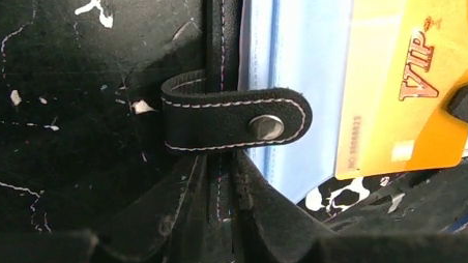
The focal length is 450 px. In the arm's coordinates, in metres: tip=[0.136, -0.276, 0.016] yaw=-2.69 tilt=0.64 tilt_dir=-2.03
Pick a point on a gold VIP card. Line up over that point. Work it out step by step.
Gold VIP card: at (426, 21)
Spot straight below the gripper: (214, 155)
Error right in the picture ≈ 0.073 m
Error up in the picture ≈ 0.039 m
Picture right, in the arm's axes = (cos(yaw), sin(yaw)) = (cos(-2.69), sin(-2.69)) = (-0.900, -0.436)
Picture up, in the arm's axes = (-sin(yaw), cos(yaw)) = (0.436, -0.900)
Move = error right · picture right + error up · picture up = 0.073 · (-0.900, -0.436) + 0.039 · (0.436, -0.900) = (-0.049, -0.067) m
New position = tip + move = (0.136, -0.276) + (-0.049, -0.067) = (0.087, -0.343) m
Distance to move = √((-0.049)² + (-0.067)²) = 0.083 m
Lined up before moving (within 0.02 m)? 0.083 ≥ 0.02, so no
